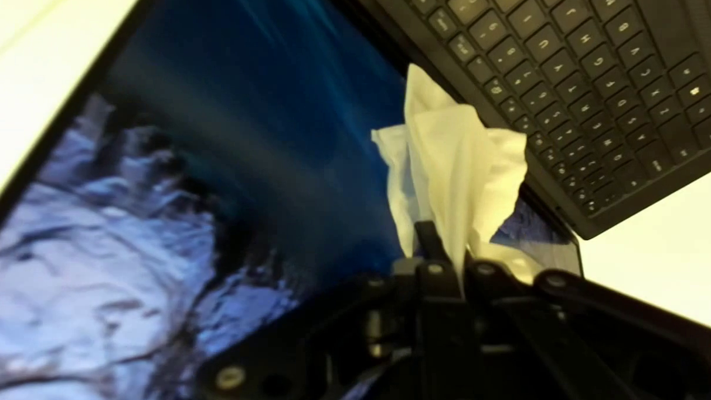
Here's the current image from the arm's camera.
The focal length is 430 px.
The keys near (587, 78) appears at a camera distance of 9.8in.
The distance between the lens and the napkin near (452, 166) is 6.3in.
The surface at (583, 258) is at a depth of 15.3in.
